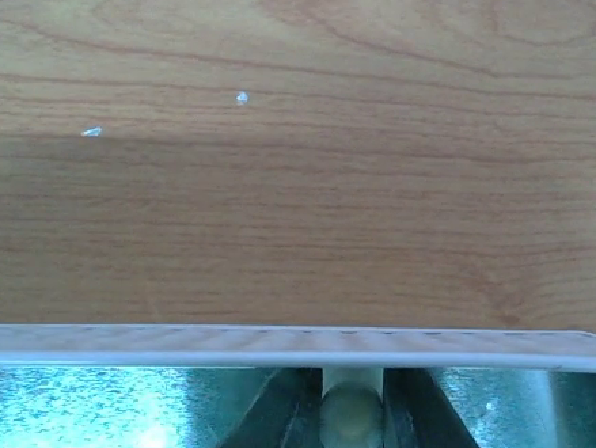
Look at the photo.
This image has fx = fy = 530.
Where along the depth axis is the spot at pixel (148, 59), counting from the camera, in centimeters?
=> The depth is 12.9cm.
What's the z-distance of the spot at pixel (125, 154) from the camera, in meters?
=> I'd say 0.126m.
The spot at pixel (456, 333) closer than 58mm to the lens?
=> no
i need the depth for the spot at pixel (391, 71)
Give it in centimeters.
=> Depth: 12.6cm.
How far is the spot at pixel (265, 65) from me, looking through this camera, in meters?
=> Its depth is about 0.128m.
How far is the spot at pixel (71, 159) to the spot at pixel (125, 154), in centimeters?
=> approx 1.2cm
